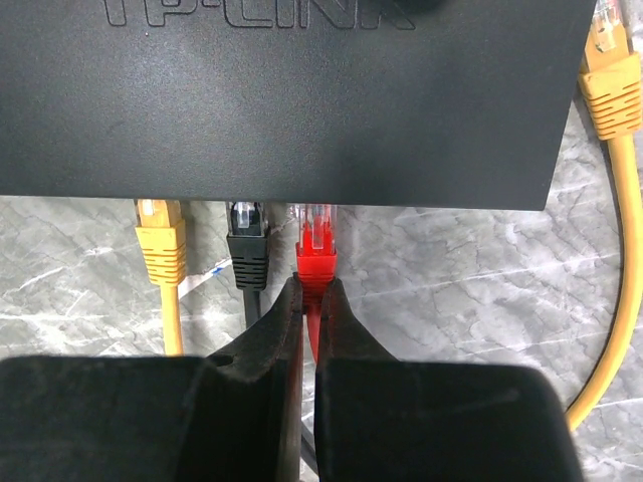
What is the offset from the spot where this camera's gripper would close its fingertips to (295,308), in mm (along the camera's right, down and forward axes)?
(-4, 1, -39)

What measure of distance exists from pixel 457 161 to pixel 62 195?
112 mm

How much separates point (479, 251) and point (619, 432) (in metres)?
0.116

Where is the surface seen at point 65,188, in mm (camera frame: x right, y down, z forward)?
(-76, -15, 113)

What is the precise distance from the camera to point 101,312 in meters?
0.161

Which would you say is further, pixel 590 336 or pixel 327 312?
pixel 590 336

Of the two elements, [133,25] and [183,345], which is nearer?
[133,25]

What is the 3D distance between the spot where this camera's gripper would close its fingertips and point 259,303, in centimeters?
2.2

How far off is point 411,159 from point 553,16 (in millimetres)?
45

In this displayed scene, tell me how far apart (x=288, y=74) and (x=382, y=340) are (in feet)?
0.353

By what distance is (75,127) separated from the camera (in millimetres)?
105

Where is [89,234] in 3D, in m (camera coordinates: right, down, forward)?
(-0.089, -0.002, 0.147)

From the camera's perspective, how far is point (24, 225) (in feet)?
0.480

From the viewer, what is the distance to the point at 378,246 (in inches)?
5.64

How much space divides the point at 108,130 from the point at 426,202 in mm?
89

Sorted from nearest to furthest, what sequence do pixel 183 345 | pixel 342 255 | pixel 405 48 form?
pixel 405 48 → pixel 342 255 → pixel 183 345

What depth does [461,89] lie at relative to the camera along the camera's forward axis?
0.319 ft

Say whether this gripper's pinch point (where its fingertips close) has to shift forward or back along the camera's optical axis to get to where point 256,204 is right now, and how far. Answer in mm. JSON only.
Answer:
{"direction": "back", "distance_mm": 28}

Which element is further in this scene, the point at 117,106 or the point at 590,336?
the point at 590,336

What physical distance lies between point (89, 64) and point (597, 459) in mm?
251

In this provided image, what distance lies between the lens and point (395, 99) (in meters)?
0.099

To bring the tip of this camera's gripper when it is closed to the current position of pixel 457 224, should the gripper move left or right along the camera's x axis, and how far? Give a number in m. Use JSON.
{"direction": "right", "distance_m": 0.050}

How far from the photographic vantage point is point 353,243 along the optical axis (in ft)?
0.469

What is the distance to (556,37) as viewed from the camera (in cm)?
9.1

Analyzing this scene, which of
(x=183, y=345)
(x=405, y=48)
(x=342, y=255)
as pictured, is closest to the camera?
(x=405, y=48)

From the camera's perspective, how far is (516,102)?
0.098m

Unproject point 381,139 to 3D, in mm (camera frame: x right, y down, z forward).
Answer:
(14, -26, 103)
